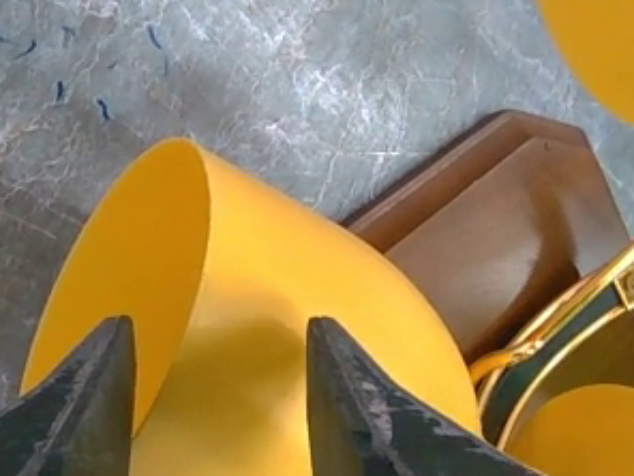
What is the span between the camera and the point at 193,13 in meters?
0.25

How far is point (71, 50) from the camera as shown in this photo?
0.740 feet

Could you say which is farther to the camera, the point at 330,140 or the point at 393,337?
the point at 330,140

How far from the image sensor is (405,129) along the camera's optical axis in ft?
0.98

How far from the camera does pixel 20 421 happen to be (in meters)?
0.09

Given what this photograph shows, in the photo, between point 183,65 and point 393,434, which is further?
point 183,65

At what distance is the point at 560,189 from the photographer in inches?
12.77

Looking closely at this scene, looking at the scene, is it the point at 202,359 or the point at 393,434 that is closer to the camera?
the point at 393,434

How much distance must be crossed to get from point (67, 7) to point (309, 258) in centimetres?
11.2

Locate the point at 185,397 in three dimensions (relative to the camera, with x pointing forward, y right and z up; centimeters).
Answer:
(14.4, -2.3, -2.8)

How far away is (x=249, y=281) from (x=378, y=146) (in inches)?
5.73

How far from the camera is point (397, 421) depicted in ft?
0.32

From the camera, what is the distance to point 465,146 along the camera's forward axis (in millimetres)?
304

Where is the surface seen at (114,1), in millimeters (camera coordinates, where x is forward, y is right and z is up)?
(234, -58, 68)

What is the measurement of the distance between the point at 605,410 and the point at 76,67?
18.1cm

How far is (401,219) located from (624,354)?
116 mm

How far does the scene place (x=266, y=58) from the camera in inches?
10.40

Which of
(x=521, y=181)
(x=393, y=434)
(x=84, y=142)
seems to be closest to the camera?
(x=393, y=434)

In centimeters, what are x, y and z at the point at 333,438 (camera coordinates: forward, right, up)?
(10.9, 0.2, -2.6)

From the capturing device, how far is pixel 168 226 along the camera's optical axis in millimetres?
175

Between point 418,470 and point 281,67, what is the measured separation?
0.20 meters

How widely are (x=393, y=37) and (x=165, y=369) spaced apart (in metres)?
0.19

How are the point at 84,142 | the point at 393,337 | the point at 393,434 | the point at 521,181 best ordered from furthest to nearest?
the point at 521,181 > the point at 84,142 > the point at 393,337 > the point at 393,434
